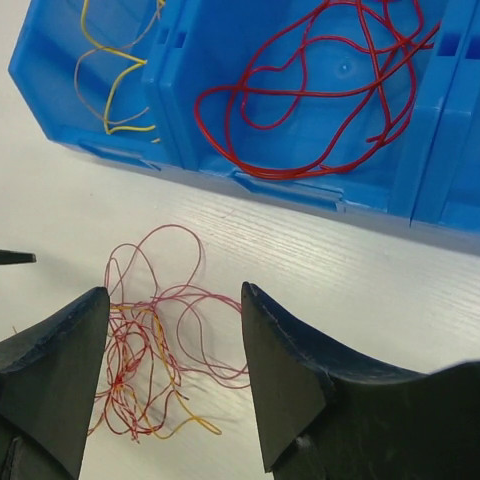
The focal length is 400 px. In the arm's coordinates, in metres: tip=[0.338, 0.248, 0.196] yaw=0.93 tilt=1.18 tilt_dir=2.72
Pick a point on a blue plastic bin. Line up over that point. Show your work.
Blue plastic bin: pixel (478, 97)
Where the gripper would land: (289, 318)
Offset right in the image ≈ 0.115 m
Offset up in the image ≈ 0.078 m
Image right, in the arm's axes = (cos(yaw), sin(yaw)) = (cos(0.93), sin(0.93)) = (0.598, 0.802)
Image up, in the arm's axes = (-sin(yaw), cos(yaw)) = (-0.802, 0.598)
Move = offset right × image right + offset up × image up = 0.115 × (0.598, 0.802) + 0.078 × (-0.802, 0.598) = (0.006, 0.139) m
New position = tip + move = (0.338, 0.248) + (0.006, 0.139) = (0.344, 0.387) m
Distance to move = √(0.006² + 0.139²) = 0.139 m
Lined up to begin with (within 0.02 m)? 0.139 ≥ 0.02, so no
